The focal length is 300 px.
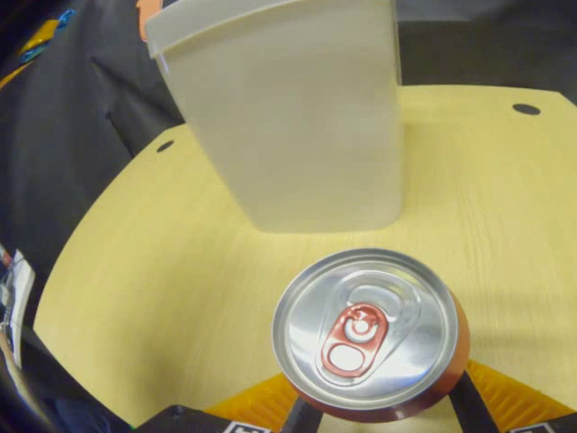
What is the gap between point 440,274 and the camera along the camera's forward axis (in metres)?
0.214

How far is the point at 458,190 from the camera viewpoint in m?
0.276

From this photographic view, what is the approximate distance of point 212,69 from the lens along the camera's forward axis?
191mm

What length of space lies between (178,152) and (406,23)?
583 millimetres

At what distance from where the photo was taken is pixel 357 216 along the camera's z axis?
0.898 feet

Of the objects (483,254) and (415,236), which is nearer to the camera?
(483,254)

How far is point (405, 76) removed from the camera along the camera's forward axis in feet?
1.773

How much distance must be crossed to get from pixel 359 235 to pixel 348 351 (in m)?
0.210

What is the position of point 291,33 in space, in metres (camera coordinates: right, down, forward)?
(-0.012, -0.134, 0.155)

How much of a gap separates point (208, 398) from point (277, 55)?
310 millimetres

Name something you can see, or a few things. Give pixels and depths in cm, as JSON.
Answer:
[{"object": "pop can", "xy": [365, 337], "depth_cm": 8.2}]

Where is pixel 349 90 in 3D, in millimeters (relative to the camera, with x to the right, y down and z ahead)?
(35, -100, 182)

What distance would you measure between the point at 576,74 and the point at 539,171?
16.79 inches

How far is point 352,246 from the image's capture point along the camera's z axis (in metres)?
0.275

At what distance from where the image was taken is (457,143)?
341mm

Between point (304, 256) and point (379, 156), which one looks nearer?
point (379, 156)

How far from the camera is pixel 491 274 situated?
193 millimetres

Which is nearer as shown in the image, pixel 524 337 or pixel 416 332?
pixel 416 332
